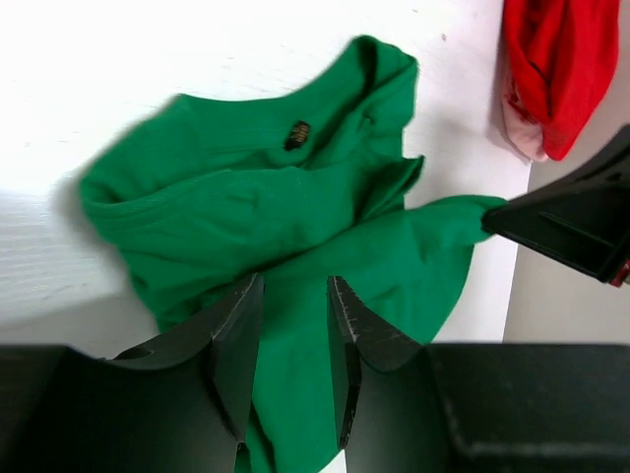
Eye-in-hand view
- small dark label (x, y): <296, 134>
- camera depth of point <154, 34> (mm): 151
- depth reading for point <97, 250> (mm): 150
